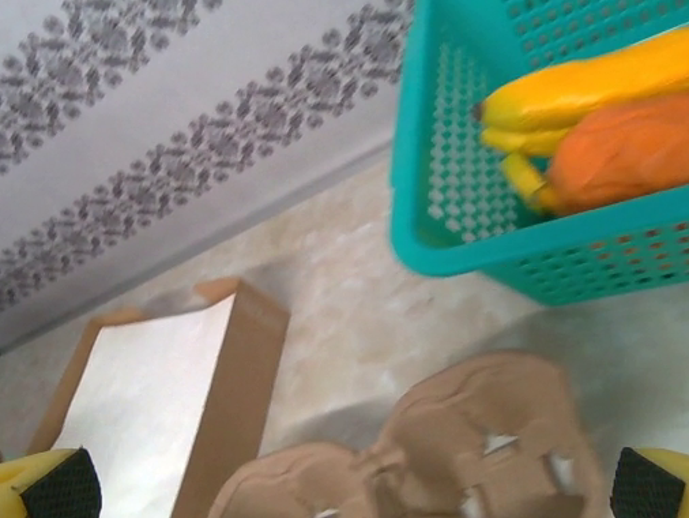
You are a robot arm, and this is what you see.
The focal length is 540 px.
camera range to the point at (301,451) (cm): 29
the point at (467,141) ↔ the point at (535,160) distance (cm): 4
more distant: the point at (535,160) or the point at (94,68): point at (94,68)
farther target (the point at (75,192), the point at (631,41)): point at (75,192)
depth of the point at (467,141) (cm): 32
the point at (479,79) camera distance (cm): 37
